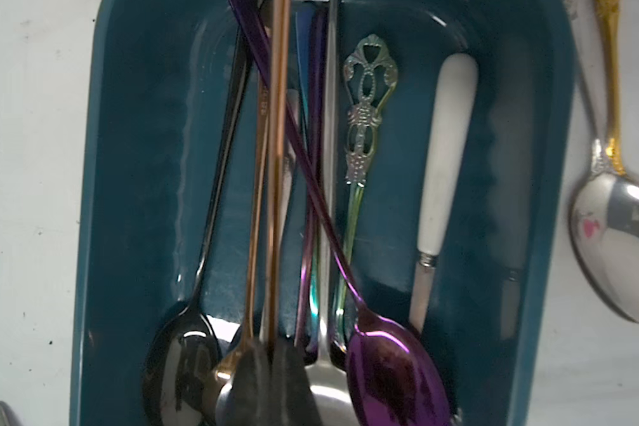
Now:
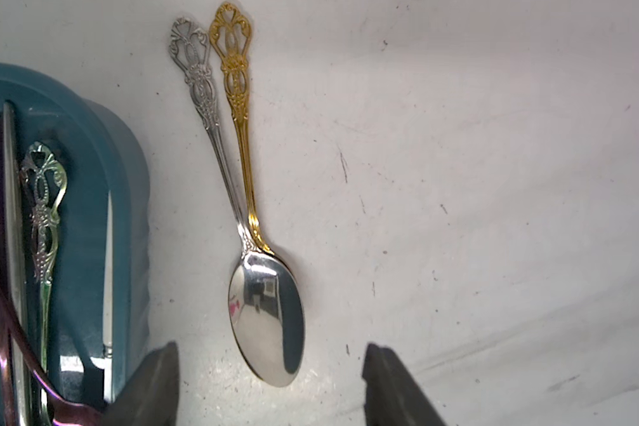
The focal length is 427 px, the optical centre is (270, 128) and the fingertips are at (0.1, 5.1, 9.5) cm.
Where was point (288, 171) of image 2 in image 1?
out of view
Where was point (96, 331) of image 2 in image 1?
[403, 242]
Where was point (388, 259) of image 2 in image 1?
out of view
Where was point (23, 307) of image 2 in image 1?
[334, 204]
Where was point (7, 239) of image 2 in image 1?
[324, 131]
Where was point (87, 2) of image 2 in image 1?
out of view
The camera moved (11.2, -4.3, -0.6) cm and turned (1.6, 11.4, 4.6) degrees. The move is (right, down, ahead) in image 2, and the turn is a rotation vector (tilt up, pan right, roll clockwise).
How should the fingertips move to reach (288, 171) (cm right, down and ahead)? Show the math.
Same point in image 1: out of view, so can't triangulate
Estimated depth ≈ 21.0 cm
Right of the camera = (x − centre x) × depth ÷ focal length = (288 − 270) × 21.0 ÷ 427 = 0.9 cm
Down from the camera = (y − centre y) × depth ÷ focal length = (171 − 128) × 21.0 ÷ 427 = 2.1 cm
From the fingertips = (right, down, depth) − fingertips = (0.9, 2.1, 21.0) − (0.1, 5.1, 9.5) = (0.8, -3.0, 11.5) cm
Between the fingers? no
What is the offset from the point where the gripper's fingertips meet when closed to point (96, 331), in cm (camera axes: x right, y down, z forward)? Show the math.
Same point in image 1: (403, 242)
Lens distortion: small
Corrected for the turn = (403, 242) rotated by (-1.6, -11.4, -4.6) degrees = (324, 242)
Shift in x = 324 − 96 = 228 px
Pixels from centre = 324 − 270 = 54 px
Depth = (focal length × move right − pixels from centre × move ahead) ÷ shift = (427 × 11.2 − 54 × (-0.6)) ÷ 228 = (4782.4 − (-32.4)) ÷ 228 = 4814.8 ÷ 228 = 21.1 cm
Right of the camera ≈ -8.6 cm
Down from the camera ≈ 9.4 cm
From the fingertips = (right, down, depth) − fingertips = (-8.6, 9.4, 21.1) − (0.1, 5.1, 9.5) = (-8.7, 4.3, 11.6) cm
Between the fingers? no
